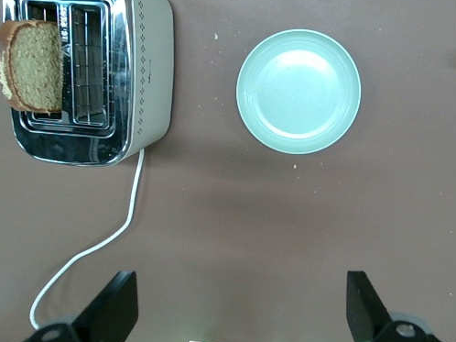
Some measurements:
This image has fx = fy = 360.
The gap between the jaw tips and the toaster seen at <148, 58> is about 14.9 in.
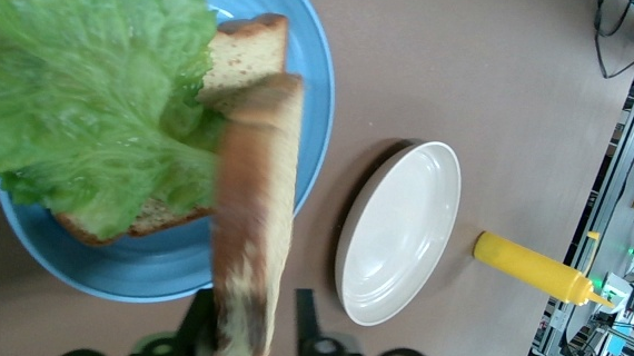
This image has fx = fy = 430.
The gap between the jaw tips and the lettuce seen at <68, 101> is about 4.2 in.
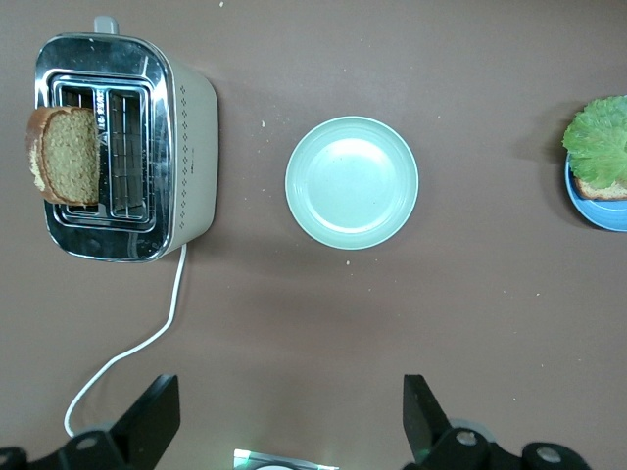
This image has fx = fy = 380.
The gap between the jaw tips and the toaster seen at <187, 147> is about 14.5 in.
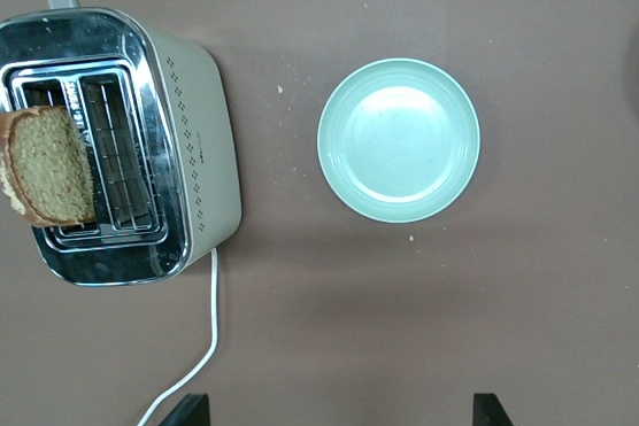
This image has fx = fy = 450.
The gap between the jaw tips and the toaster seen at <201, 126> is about 15.2 in.
